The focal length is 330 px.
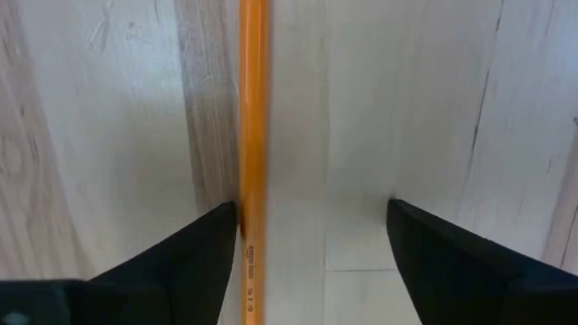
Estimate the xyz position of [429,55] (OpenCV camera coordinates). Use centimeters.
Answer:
(3.9, -3.0, 9.2)

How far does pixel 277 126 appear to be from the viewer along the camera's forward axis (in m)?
0.098

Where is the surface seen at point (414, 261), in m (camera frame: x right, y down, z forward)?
(0.034, 0.027, 0.089)

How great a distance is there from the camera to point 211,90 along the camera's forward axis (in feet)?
0.310

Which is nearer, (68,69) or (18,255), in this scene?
(68,69)

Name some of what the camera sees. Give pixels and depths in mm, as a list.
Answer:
- sharpened pencil (253, 155): 99 mm

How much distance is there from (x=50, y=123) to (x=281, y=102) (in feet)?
0.233

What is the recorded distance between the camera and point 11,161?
101 millimetres

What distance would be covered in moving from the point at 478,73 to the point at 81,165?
4.86 inches

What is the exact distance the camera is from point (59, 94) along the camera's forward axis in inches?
3.70

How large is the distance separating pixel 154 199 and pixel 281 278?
52 millimetres

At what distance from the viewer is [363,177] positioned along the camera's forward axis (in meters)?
0.104

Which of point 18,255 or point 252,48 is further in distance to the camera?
point 18,255

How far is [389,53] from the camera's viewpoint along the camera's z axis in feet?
0.302

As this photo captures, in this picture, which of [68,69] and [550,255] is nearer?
[68,69]

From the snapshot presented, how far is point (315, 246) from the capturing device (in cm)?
11.2

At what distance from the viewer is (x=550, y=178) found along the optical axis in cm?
10.5

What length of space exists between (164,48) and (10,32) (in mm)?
43
